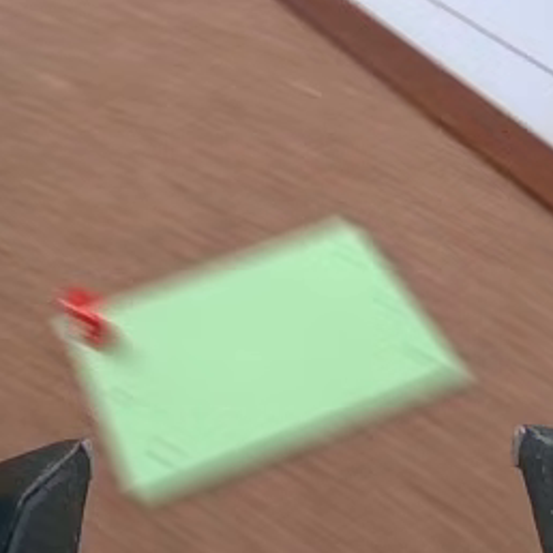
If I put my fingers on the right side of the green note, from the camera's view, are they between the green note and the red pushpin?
no

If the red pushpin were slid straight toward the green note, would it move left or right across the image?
right

